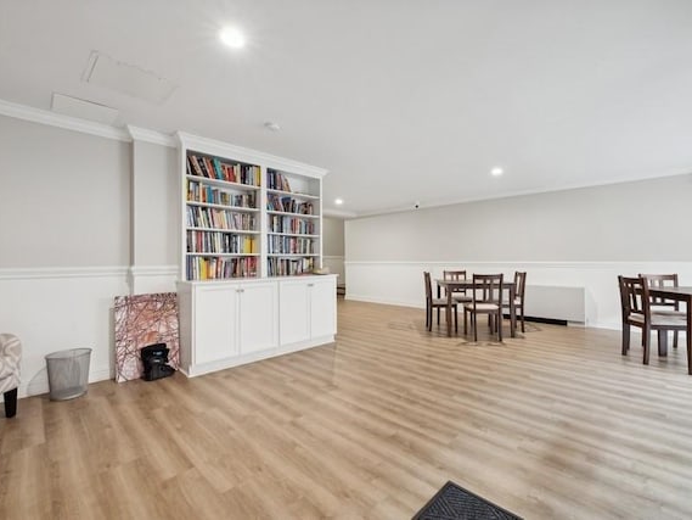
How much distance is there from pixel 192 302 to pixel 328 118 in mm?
2193

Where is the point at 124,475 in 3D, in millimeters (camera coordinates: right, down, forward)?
(-1162, 1137, 1752)

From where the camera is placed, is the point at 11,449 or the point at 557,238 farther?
the point at 557,238

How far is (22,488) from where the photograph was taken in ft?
5.52

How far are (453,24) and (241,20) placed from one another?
1.16 meters

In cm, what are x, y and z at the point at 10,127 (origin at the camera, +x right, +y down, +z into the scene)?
(-282, -112, 285)

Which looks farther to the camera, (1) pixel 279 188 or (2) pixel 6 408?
(1) pixel 279 188

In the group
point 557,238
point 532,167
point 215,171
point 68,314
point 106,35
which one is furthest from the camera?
point 557,238

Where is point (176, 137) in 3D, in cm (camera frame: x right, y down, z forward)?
(-174, -127, 341)

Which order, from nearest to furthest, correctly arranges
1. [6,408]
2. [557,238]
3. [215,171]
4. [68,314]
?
[6,408], [68,314], [215,171], [557,238]

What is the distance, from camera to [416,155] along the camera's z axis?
4069 mm

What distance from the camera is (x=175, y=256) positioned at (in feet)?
11.6

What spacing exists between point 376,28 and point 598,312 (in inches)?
224

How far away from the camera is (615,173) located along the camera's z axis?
15.4ft

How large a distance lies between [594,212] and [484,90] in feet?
13.8

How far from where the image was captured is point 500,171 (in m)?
4.71

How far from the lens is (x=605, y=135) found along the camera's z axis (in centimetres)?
329

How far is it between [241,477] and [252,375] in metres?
1.58

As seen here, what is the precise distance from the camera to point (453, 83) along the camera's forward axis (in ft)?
7.74

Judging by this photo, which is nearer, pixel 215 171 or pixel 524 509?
pixel 524 509

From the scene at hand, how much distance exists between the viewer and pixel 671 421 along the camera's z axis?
2104mm

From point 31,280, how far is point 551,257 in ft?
23.3

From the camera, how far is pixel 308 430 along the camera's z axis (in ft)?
7.06
